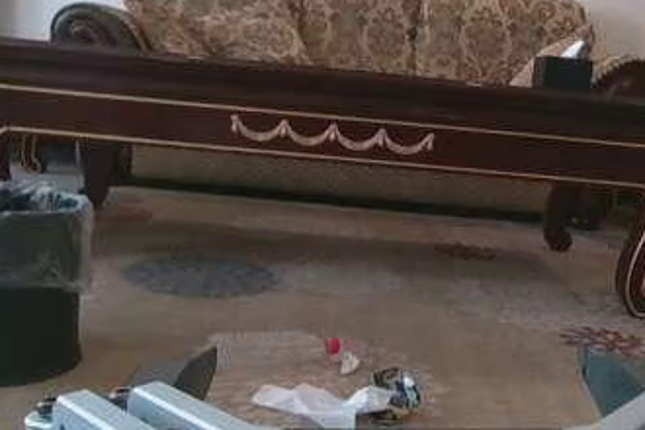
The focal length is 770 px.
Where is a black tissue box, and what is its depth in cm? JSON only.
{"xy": [552, 73], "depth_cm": 187.6}
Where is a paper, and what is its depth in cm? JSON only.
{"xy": [307, 401], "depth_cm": 113.7}
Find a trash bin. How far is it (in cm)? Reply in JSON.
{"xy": [4, 241], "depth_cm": 106.2}
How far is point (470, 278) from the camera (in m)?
2.020
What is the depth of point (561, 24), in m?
3.414
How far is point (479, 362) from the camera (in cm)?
141.0
